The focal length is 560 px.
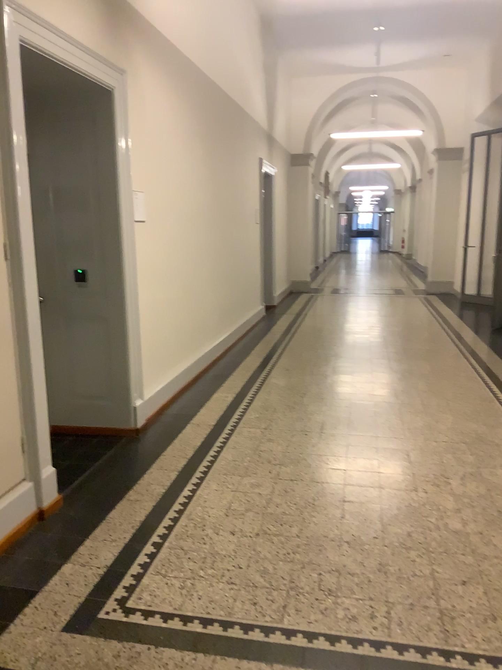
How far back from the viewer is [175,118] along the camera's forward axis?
15.6 feet

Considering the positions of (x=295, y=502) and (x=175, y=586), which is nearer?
(x=175, y=586)

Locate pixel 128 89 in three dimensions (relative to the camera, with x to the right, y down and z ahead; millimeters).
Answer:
(-835, -1634, 3807)

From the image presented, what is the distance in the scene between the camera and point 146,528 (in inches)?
108

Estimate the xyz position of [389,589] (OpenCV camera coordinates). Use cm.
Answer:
(58, 108, 230)

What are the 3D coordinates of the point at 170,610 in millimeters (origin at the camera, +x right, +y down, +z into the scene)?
(-314, 1106, 2180)

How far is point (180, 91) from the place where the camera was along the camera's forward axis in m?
4.89

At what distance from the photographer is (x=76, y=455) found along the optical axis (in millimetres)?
3625

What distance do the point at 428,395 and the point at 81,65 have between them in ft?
12.0

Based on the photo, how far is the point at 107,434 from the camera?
399 cm

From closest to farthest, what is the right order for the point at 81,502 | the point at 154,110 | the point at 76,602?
1. the point at 76,602
2. the point at 81,502
3. the point at 154,110

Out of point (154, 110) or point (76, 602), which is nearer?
point (76, 602)

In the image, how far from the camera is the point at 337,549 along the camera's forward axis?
258 centimetres

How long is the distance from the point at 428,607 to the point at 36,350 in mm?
2098

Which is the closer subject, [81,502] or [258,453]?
[81,502]

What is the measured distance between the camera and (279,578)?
7.77 feet

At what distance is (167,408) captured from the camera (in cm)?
459

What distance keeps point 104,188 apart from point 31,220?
23.0 inches

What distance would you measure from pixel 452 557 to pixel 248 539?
36.9 inches

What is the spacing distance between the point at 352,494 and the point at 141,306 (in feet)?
6.77

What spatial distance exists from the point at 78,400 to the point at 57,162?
5.51 ft

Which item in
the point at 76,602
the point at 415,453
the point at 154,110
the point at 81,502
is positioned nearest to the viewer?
the point at 76,602

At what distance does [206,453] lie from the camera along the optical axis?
3.69 m
